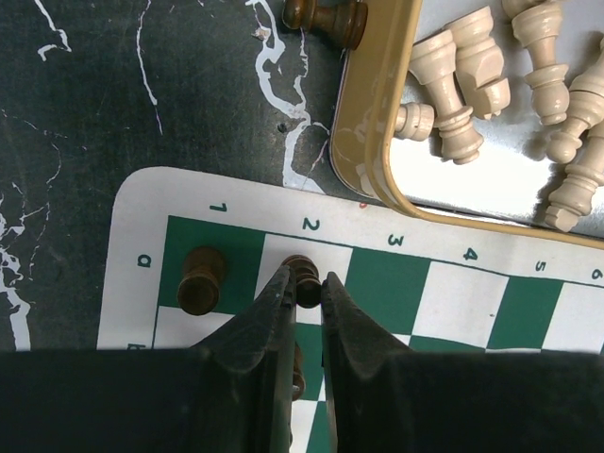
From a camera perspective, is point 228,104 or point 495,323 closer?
point 228,104

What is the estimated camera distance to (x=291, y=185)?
16.2 centimetres

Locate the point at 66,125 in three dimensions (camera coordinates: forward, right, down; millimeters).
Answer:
(145, -82, -35)

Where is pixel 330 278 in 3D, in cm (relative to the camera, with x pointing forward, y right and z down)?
(13.2, 0.9, 1.7)

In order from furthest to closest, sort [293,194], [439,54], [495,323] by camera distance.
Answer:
[495,323], [293,194], [439,54]

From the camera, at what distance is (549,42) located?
146mm

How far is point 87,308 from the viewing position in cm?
16.0

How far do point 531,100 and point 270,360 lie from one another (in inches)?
6.23

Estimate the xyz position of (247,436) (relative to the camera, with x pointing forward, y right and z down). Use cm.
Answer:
(5.2, -0.7, 2.7)

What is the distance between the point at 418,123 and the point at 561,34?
77 mm

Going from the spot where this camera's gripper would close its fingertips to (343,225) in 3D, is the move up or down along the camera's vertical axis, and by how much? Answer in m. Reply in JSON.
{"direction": "up", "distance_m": 0.020}

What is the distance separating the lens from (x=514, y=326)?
192 mm

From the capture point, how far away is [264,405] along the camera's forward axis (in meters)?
0.05

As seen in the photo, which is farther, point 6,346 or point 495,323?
point 495,323

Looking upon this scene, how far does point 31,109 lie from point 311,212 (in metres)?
0.10

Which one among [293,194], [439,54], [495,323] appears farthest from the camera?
[495,323]

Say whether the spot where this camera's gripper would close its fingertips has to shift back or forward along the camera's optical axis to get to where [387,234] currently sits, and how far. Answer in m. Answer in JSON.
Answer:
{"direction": "forward", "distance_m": 0.022}

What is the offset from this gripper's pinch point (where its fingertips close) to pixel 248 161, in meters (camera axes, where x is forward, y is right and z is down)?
(0.008, -0.023, -0.044)

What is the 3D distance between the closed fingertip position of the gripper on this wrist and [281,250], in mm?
21

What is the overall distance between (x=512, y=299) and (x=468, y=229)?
44 mm

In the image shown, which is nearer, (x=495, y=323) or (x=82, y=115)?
(x=82, y=115)

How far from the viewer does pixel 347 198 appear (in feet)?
0.55

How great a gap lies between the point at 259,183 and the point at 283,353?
0.291ft

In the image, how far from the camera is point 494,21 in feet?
0.51

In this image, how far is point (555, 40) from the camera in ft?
0.52

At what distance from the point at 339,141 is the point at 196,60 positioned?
0.06 meters

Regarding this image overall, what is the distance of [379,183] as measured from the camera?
0.11m
